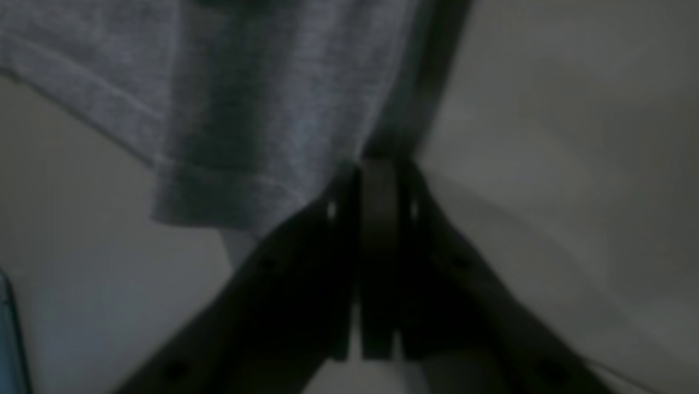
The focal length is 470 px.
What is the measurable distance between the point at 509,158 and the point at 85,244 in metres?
0.207

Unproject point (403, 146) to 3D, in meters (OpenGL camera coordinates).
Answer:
(0.013, 0.012, -0.107)

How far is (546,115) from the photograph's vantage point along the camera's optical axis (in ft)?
0.286

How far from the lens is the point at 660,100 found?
75 mm

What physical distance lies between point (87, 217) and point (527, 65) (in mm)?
202

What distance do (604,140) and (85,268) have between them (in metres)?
0.235

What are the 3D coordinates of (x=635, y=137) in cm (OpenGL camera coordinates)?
(5.0, 1.0, -7.8)

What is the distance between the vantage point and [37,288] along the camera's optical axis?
0.289 m

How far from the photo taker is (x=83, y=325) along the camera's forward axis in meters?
0.255

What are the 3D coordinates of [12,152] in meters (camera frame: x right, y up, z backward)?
(-0.177, 0.023, -0.255)

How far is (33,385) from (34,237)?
16.1 cm

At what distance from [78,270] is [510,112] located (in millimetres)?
230

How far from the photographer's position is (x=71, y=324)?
0.875 feet

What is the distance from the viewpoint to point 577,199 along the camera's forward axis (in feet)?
0.284

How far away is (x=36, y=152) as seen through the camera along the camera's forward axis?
0.766 ft

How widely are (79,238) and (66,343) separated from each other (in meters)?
0.095

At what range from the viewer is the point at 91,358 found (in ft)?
0.855

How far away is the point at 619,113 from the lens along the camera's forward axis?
3.10 inches
